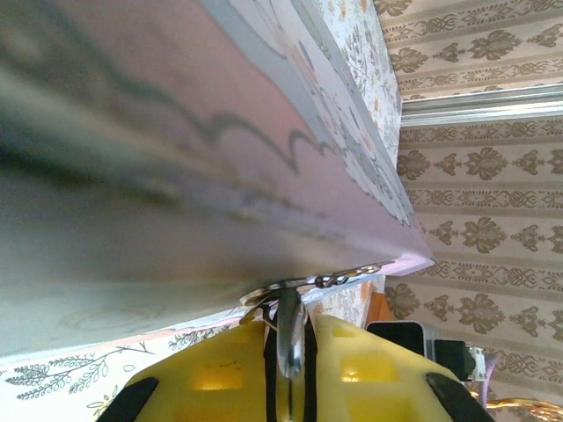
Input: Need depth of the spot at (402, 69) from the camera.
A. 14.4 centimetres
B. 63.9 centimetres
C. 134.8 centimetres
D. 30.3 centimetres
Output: B.
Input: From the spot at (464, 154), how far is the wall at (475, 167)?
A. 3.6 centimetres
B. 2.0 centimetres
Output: A.
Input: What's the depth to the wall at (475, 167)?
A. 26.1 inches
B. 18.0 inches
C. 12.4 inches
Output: A.
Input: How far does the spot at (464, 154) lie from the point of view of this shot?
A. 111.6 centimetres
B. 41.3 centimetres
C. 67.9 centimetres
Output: C.
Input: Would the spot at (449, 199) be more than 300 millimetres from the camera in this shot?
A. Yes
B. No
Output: A.
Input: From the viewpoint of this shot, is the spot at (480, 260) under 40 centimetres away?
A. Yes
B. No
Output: B.
